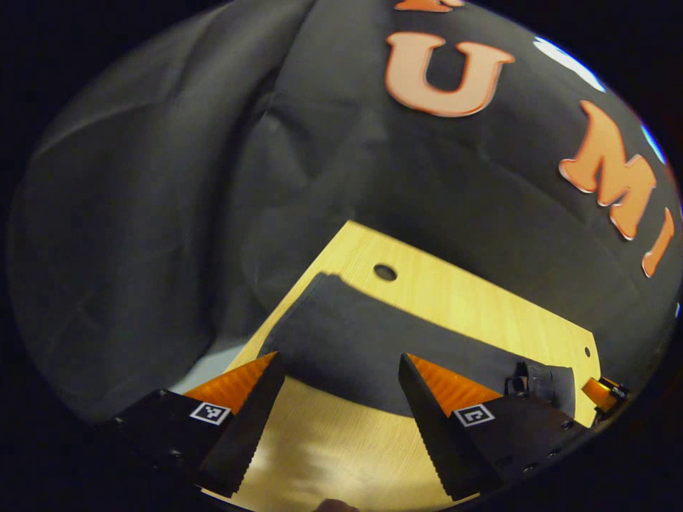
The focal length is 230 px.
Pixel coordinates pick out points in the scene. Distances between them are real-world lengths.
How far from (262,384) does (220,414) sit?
4.1 cm

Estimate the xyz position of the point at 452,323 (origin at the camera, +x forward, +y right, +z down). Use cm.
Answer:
(34.1, 19.1, 13.2)

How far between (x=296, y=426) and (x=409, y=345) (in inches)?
7.77

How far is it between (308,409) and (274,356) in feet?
0.43

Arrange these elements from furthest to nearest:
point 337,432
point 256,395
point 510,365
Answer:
1. point 510,365
2. point 337,432
3. point 256,395

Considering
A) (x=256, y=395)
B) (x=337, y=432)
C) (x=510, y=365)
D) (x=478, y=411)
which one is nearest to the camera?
(x=478, y=411)

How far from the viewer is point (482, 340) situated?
12.49 inches

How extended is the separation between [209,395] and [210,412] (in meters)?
0.02

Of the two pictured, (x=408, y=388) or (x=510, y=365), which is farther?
(x=510, y=365)

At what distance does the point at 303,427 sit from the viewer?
175 millimetres

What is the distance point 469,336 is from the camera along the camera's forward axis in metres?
0.32

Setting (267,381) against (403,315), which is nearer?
(267,381)

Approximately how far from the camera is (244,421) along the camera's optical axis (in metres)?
0.07

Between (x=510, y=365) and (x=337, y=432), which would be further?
(x=510, y=365)

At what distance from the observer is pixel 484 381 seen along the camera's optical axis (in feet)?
0.81

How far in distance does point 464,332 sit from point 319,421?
0.28 meters

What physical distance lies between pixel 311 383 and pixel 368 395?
2.74 inches

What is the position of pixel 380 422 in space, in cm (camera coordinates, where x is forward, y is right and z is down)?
(19.3, 4.5, 21.9)

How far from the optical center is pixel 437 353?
28.5 cm

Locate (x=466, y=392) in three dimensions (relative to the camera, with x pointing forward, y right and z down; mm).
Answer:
(83, 64, 79)

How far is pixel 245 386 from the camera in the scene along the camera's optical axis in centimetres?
9.3

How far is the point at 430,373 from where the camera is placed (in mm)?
109

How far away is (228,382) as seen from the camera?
9.4 centimetres
